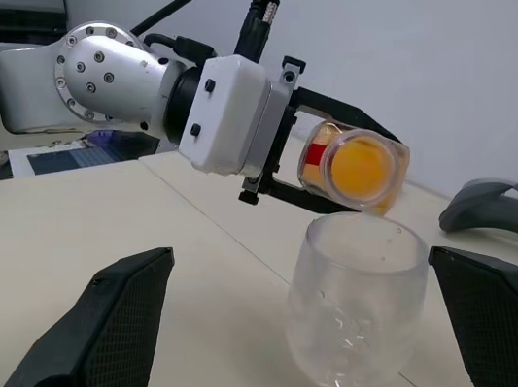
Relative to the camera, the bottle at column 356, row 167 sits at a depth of 7.4 inches.
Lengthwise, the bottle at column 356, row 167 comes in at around 2.1 inches.
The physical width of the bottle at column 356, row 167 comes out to 1.5 inches.
